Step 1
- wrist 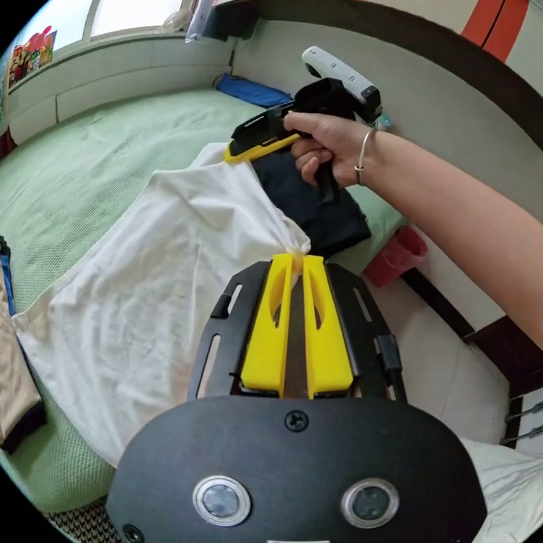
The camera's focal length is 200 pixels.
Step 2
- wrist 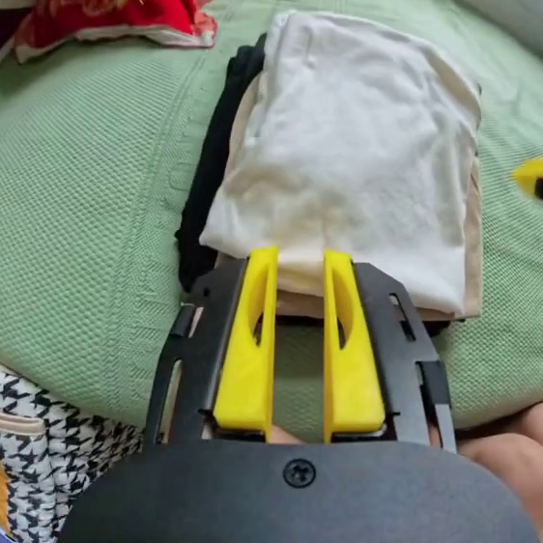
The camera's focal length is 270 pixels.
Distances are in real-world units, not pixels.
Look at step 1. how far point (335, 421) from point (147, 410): 0.295 metres.
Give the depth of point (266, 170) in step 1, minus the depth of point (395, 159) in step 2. 0.190 metres.
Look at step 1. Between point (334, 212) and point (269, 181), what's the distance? 0.158 metres.
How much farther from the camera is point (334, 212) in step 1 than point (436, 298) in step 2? 0.137 metres.
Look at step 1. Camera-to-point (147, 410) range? 0.215 metres.
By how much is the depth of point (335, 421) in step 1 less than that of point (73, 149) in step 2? 0.253 metres.
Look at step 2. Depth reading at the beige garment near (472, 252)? 0.276 metres.
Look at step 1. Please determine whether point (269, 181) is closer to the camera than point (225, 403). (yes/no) No.
